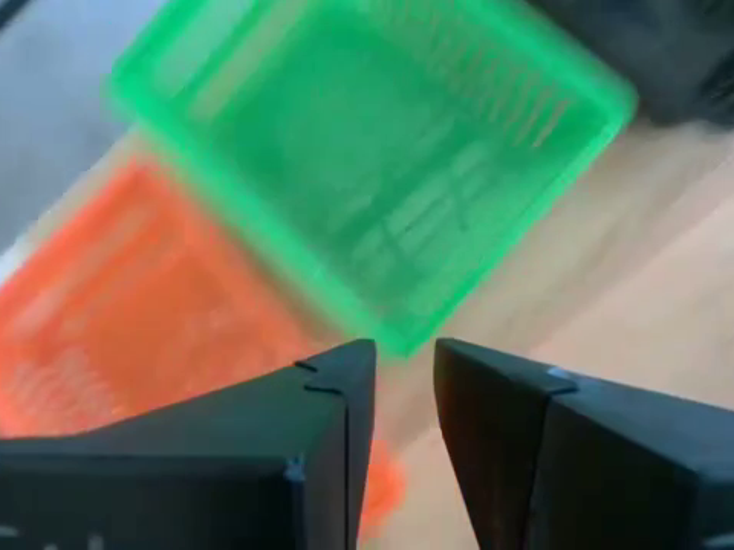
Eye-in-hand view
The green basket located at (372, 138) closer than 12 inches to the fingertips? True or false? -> True
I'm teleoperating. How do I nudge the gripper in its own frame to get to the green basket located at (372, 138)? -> 0.2 inches to the left, 1.5 inches up, 5.4 inches forward
